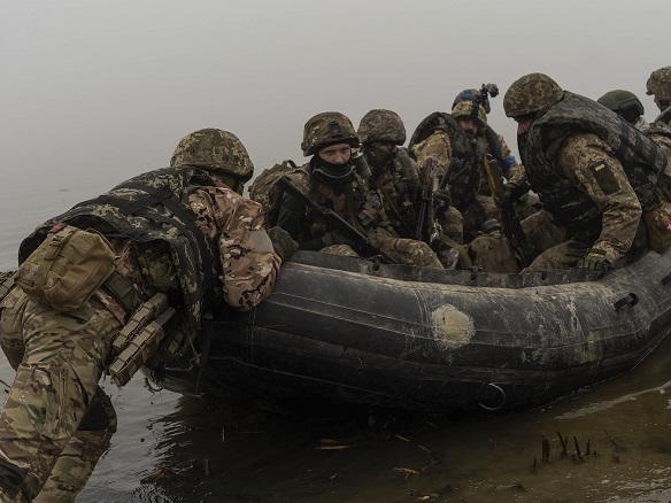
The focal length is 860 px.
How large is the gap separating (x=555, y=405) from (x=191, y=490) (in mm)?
2249

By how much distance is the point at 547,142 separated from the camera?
5.89 m

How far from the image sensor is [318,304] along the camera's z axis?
4463 mm

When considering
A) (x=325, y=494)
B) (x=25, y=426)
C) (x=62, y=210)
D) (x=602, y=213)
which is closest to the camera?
(x=25, y=426)

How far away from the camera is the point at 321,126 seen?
5753mm

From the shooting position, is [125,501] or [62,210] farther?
[62,210]

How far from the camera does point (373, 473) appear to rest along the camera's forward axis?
177 inches

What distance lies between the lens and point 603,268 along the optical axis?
5.63 metres

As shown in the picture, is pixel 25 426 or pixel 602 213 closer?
pixel 25 426

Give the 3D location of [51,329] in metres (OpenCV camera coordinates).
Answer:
(-1.20, 0.33, 3.66)

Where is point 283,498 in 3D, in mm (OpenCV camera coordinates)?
(-262, 1243, 4320)

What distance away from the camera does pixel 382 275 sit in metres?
4.82

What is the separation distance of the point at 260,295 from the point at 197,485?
112 centimetres

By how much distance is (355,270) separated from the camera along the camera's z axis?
479cm

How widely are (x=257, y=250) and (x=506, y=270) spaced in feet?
9.91

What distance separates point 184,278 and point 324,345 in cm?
91

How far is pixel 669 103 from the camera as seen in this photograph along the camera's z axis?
775cm

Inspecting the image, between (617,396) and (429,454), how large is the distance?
4.74ft

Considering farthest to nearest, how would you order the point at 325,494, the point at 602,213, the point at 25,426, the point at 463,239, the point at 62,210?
the point at 62,210
the point at 463,239
the point at 602,213
the point at 325,494
the point at 25,426

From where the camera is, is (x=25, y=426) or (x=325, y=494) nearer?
(x=25, y=426)

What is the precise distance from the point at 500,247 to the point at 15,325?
157 inches

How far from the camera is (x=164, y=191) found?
4.14 m

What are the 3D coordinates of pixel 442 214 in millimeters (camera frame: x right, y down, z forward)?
(914, -318, 7273)
